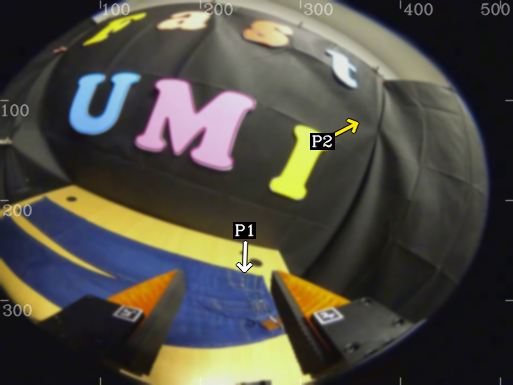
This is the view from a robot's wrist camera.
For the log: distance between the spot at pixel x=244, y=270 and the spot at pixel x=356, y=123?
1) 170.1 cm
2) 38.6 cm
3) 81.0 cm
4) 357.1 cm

3

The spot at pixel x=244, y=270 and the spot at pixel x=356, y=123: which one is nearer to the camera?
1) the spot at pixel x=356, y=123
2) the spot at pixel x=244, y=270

2

